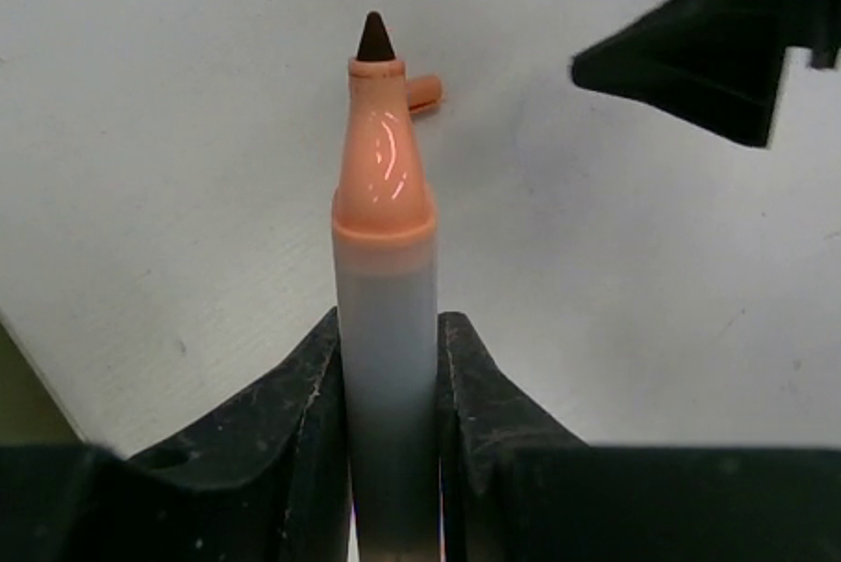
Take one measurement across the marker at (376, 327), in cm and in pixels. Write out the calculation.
Real span ≈ 1.5 cm
Edges: (340, 328), (436, 327)
Span in pixels = √((436 - 340)² + (328 - 327)²) = 96 px
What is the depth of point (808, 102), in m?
0.527
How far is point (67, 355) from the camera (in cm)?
33.8
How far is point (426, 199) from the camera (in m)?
0.104
